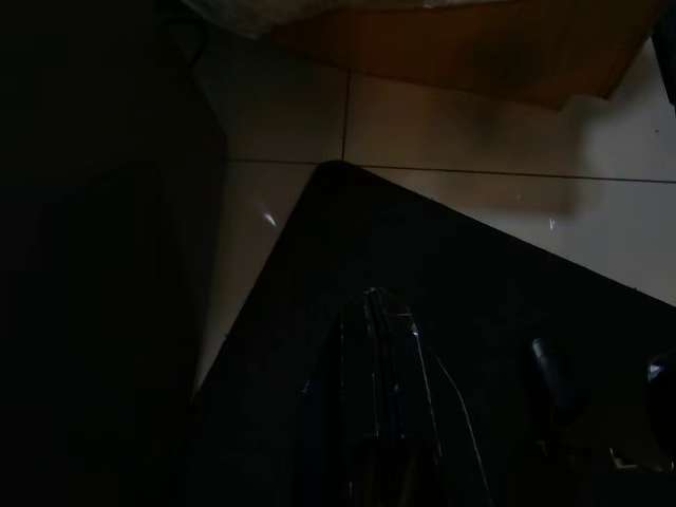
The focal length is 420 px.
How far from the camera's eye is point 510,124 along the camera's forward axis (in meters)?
0.73

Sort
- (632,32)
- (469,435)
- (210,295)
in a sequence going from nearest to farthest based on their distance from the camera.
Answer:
(469,435) → (632,32) → (210,295)

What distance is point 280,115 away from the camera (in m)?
0.75

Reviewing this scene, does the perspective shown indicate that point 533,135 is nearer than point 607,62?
No

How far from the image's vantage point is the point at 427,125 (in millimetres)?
725

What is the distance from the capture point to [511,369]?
1.959ft

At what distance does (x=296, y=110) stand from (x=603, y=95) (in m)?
0.47

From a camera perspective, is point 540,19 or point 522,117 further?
point 522,117

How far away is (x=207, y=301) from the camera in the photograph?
62.9 cm

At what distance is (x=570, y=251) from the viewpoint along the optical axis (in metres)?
0.65

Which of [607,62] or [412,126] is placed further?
[412,126]

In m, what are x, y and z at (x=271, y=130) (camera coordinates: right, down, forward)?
(-0.121, -0.219, 0.740)

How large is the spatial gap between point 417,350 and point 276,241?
0.60 meters

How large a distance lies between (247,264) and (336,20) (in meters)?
0.36

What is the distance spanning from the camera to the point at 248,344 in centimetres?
61.3

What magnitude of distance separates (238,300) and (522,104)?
0.59 m

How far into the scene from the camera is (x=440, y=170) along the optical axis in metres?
0.70

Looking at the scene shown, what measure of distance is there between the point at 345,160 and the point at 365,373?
0.66m

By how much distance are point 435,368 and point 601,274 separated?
0.68 meters

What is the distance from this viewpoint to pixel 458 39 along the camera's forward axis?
49.0 cm

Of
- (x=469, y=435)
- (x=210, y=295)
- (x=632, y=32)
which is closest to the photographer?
(x=469, y=435)

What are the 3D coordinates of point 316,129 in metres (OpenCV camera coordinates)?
(-0.043, -0.218, 0.733)

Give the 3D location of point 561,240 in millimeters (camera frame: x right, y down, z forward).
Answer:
(345, -22, 655)
